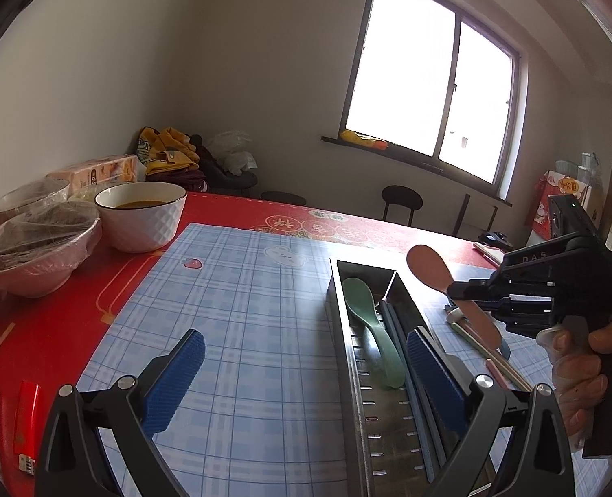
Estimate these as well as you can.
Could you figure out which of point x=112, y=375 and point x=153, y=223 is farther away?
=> Point x=153, y=223.
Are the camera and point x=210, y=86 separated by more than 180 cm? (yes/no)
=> No.
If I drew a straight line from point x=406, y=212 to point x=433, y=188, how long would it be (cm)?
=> 26.1 cm.
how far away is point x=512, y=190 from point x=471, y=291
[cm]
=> 199.8 cm.
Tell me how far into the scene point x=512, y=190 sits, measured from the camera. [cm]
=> 142.7 cm.
